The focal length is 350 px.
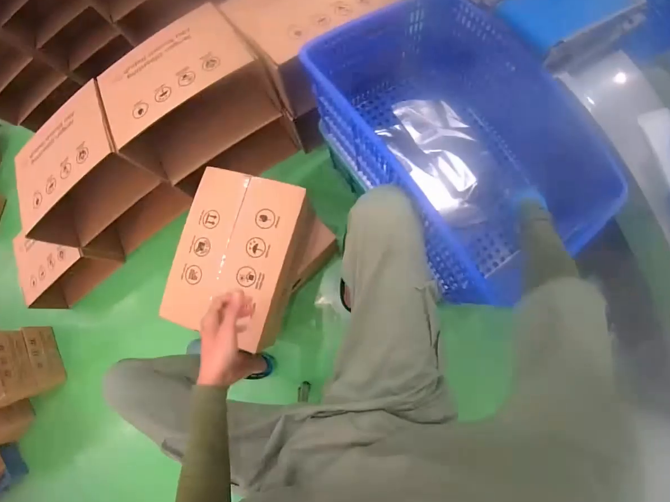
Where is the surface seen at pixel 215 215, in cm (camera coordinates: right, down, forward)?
(-26.0, -8.1, 72.2)

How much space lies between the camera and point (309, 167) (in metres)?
1.32

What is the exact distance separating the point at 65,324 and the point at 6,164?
91.9cm

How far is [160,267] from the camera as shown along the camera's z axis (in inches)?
43.92

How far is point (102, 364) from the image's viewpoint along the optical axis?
1.01m

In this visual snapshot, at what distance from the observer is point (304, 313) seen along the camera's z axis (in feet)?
3.46

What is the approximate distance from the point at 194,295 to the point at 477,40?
2.862ft

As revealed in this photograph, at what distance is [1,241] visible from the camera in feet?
4.19

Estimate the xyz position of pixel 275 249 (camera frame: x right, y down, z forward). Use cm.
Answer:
(-12.4, -0.5, 71.3)

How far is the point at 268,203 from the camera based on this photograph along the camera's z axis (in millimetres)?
722

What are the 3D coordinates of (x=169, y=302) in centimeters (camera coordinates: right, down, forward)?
(-37.7, 11.5, 71.7)

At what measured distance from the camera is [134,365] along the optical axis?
525 mm

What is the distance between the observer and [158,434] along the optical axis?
496 millimetres

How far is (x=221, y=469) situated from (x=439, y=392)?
367mm

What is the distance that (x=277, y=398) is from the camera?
36.02 inches
